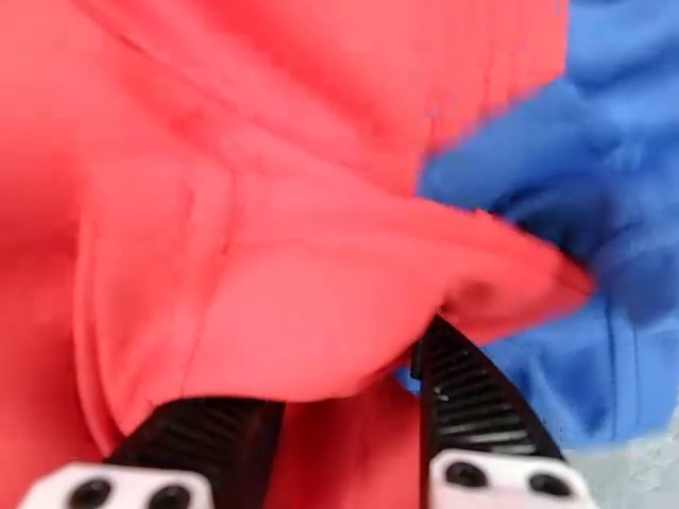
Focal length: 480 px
[INFO] camera depth of the surface at [244, 435] (cm): 8.6
[INFO] distance the surface at [466, 434] to the surface at [457, 485] (cm): 1.2
[INFO] the surface at [457, 485] distance to camera (cm): 7.3
[INFO] depth at the surface at [507, 389] (cm): 9.5
[INFO] the surface at [466, 434]/the surface at [448, 351] farther from lens: surface at [448, 351]
[INFO] nearer of the surface at [491, 484] and the surface at [640, 470]: surface at [491, 484]
[INFO] spatial distance the surface at [448, 351] to the surface at [491, 484] (cm): 3.7
